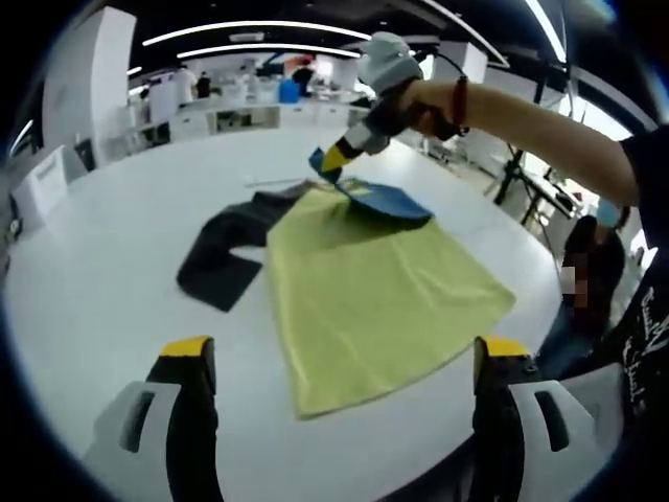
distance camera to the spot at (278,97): 1.933 m
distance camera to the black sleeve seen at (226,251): 0.291 m
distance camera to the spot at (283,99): 1.957 m
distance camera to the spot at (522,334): 0.243 m
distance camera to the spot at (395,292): 0.285 m
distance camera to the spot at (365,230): 0.377 m
